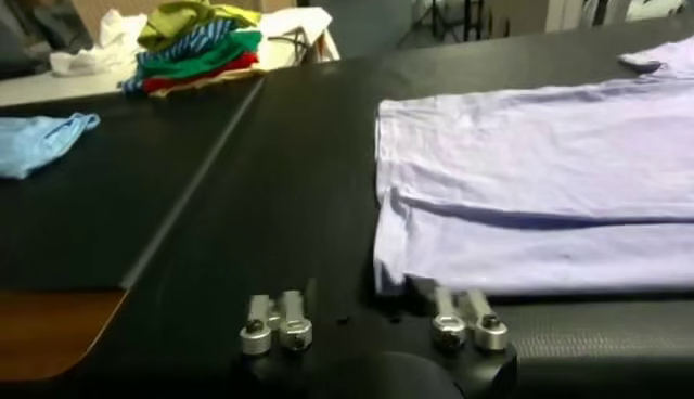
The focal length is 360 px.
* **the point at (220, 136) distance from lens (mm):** 498
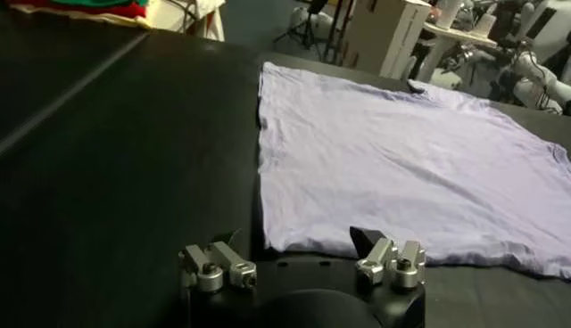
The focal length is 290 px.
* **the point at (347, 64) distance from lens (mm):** 1806
